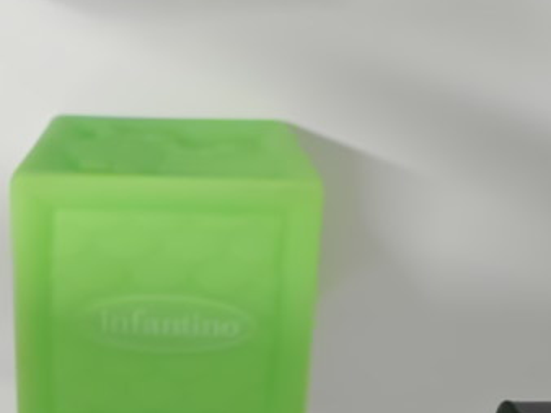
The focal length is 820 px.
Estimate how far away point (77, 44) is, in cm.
18.6
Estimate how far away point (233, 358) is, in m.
0.149
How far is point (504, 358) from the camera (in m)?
0.208
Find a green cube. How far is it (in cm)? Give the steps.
Location: (167, 232)
Edge pixels: (15, 283), (315, 289)
Span in pixels = √((315 - 15)² + (289 - 283)²) = 300 px
True span ≈ 5.3 cm
Depth = focal length × true span / span in pixels = 820 × 5.3 / 300 = 14.5 cm
